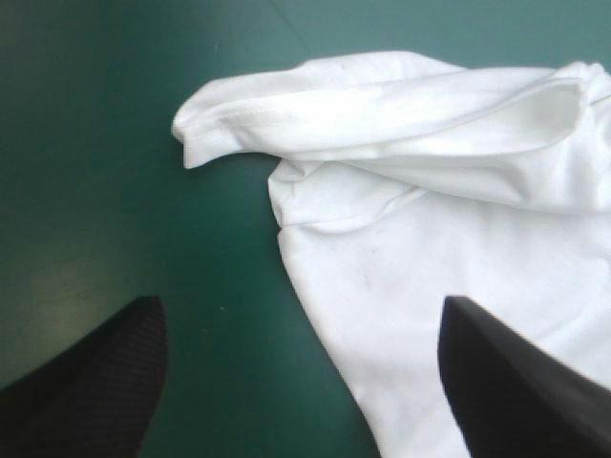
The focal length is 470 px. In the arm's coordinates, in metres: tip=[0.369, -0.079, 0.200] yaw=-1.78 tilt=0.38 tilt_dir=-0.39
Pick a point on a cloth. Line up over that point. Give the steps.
Cloth: at (431, 180)
Going straight down, the gripper lands at: (287, 270)
Error right in the image ~ 0.074 m
Error up in the image ~ 0.043 m
Image right, in the arm's axes = (cos(yaw), sin(yaw)) = (cos(-1.78), sin(-1.78)) = (-0.208, -0.978)
Image up, in the arm's axes = (-sin(yaw), cos(yaw)) = (0.978, -0.208)
Move = error right * image right + error up * image up = 0.074 * (-0.208, -0.978) + 0.043 * (0.978, -0.208) = (0.027, -0.081) m
New position = tip + move = (0.369, -0.079) + (0.027, -0.081) = (0.396, -0.160) m
Distance to move = sqrt(0.027**2 + (-0.081)**2) = 0.085 m
Lined up before the move (within 0.02 m)? 0.085 >= 0.02, so no
